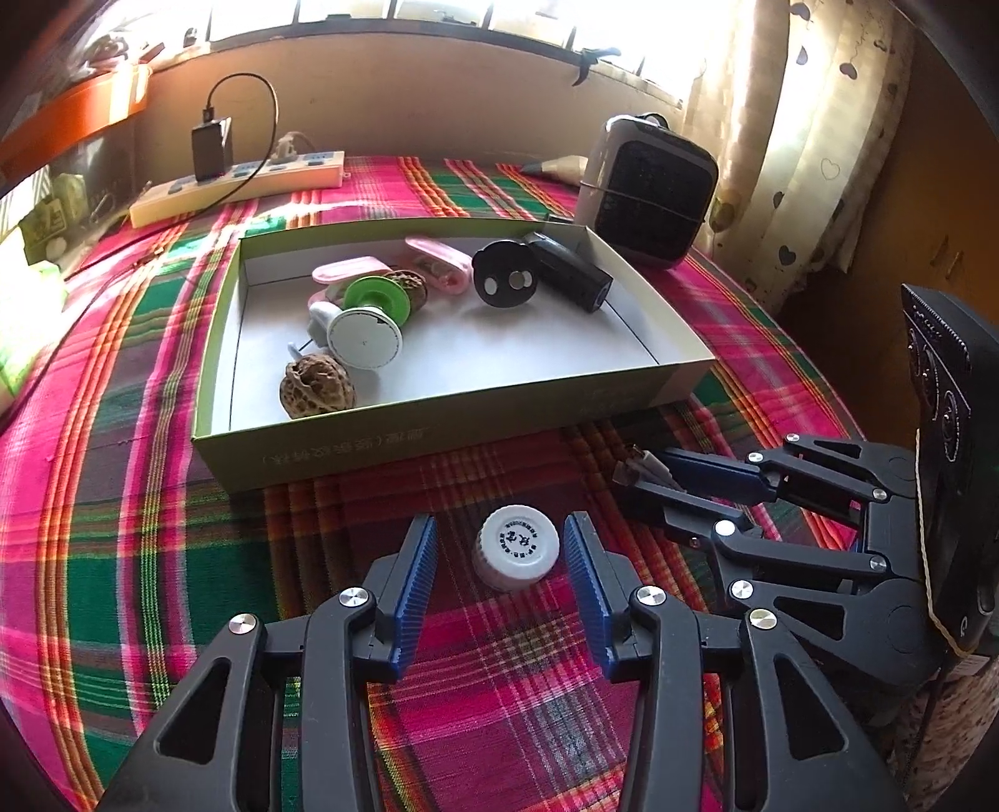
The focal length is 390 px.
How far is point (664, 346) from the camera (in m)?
0.220
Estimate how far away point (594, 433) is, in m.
0.180
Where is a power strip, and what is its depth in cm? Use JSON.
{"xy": [232, 179], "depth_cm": 25.8}
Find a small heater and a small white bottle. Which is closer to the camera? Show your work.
Small heater: pixel (650, 188), depth ≈ 26.0 cm
Small white bottle: pixel (519, 547), depth ≈ 11.9 cm
Comparison: 11.9 < 26.0
Closer to the camera: small white bottle
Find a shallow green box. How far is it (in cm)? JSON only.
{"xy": [437, 431], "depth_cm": 13.9}
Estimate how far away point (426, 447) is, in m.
0.145
